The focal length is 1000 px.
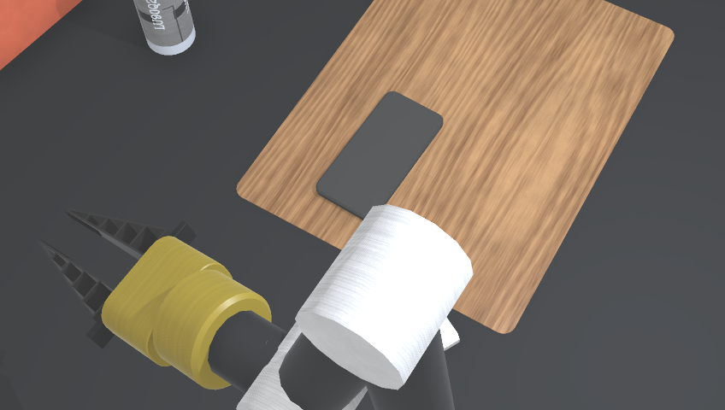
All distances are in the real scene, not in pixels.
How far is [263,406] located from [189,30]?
1.842 feet

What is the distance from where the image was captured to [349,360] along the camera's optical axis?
1.675 ft

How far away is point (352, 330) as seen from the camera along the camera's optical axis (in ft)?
1.544

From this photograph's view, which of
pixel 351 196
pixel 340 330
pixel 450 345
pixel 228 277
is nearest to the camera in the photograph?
pixel 340 330

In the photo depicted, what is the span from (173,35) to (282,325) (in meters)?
0.337

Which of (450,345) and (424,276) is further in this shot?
(450,345)

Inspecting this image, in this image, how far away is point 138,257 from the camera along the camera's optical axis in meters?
0.765

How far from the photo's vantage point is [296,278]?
94.6cm

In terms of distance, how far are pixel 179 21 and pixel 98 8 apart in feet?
0.413

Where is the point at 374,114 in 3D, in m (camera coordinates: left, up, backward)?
(-0.013, 0.093, -1.022)

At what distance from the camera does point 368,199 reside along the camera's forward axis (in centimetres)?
97.5

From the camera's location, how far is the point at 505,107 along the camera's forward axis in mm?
1034

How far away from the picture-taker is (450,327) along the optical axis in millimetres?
910

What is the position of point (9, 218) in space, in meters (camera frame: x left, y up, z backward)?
(0.346, -0.013, -0.981)

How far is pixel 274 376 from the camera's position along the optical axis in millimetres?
620

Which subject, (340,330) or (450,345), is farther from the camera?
(450,345)

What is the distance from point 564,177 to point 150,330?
1.565ft
